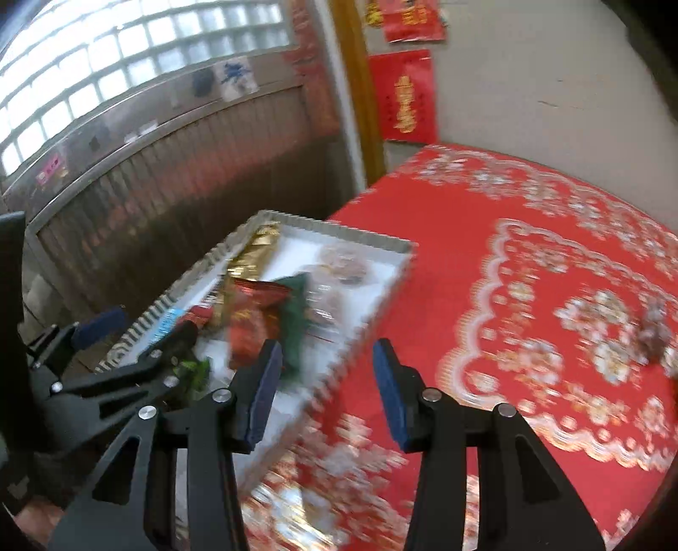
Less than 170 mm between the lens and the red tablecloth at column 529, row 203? no
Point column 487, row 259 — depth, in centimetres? 25.7
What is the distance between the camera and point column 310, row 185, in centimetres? 61.7
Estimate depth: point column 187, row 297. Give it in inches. 11.7
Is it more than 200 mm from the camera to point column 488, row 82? yes
